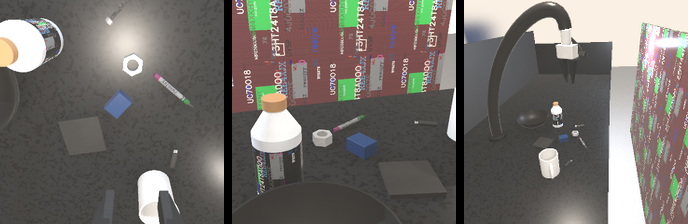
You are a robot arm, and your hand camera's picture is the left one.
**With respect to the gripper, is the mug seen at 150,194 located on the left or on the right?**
For the mug seen at 150,194, it's right.

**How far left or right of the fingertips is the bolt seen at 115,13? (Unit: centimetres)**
Maybe 2.7 centimetres to the left.

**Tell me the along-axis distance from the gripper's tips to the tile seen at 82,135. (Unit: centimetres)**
28.8 centimetres ahead.

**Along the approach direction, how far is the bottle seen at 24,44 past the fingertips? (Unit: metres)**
The bottle seen at 24,44 is 0.184 metres ahead.

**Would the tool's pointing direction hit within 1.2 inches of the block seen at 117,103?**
no

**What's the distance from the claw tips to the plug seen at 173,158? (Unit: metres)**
About 0.355 metres from the plug seen at 173,158.

